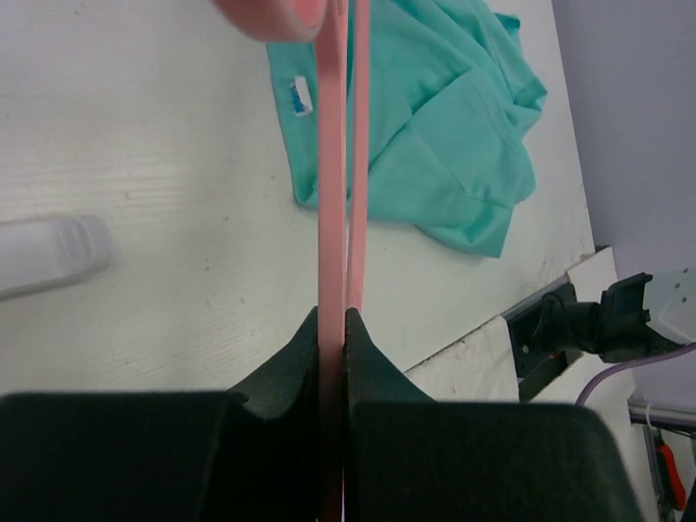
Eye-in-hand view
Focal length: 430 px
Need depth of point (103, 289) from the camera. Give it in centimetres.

23.4 centimetres

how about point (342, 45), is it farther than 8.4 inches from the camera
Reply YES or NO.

NO

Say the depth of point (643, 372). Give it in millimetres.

769 millimetres

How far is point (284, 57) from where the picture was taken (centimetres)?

32.4 centimetres

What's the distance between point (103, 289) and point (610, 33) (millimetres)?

827 millimetres

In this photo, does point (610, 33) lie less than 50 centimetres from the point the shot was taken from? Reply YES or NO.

NO

